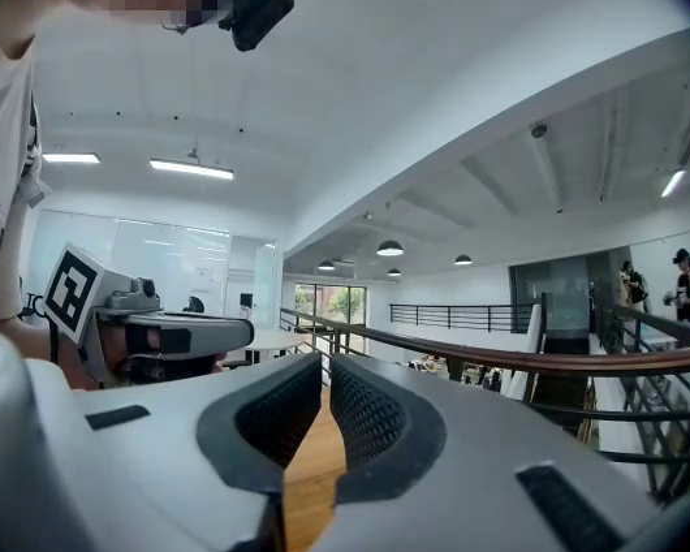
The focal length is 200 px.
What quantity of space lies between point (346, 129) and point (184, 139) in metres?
2.729

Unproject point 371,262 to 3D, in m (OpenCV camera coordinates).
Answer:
(1.019, -0.516, 7.432)

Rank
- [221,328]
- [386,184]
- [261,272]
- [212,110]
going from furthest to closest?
[261,272] > [212,110] > [386,184] > [221,328]

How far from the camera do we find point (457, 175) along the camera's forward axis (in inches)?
139.93

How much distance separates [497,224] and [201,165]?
25.224ft

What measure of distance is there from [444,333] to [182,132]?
914.9cm

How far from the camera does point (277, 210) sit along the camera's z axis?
152.09 inches

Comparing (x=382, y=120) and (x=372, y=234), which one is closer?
(x=382, y=120)

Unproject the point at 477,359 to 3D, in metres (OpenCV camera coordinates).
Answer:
(0.677, 0.435, 0.880)

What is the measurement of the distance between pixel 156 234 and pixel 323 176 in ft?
10.607

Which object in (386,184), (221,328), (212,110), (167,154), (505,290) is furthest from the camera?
(505,290)

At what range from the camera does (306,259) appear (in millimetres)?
7273

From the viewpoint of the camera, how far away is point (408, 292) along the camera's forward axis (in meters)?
8.458

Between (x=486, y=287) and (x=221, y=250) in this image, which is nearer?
(x=221, y=250)

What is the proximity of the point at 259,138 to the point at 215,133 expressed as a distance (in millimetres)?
737

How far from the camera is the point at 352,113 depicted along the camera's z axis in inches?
77.71

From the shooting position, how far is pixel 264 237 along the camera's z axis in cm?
372.3

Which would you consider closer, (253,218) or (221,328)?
(221,328)

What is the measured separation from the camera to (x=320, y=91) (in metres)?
1.900

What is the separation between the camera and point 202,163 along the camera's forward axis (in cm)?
277.1

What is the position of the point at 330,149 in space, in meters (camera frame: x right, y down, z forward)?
(-0.192, -1.800, 2.455)

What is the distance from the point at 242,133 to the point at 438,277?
299.44 inches

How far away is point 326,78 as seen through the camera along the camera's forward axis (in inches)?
67.32
